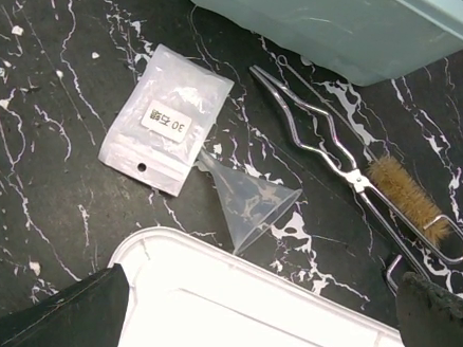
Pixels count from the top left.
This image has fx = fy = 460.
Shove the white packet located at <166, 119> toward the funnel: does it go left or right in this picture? right
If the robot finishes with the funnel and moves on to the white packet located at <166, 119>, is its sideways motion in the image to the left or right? left
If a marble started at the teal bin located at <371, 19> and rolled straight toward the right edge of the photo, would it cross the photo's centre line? no
